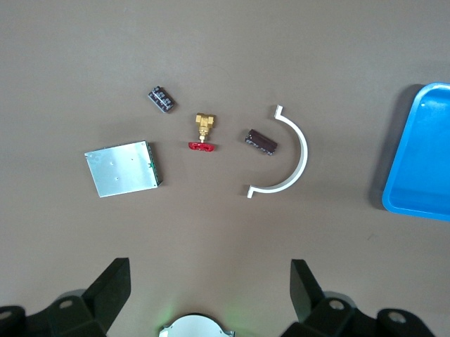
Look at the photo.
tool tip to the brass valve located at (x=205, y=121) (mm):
407
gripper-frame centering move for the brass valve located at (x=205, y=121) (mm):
left by 33 and up by 128
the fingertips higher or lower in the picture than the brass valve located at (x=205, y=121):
lower
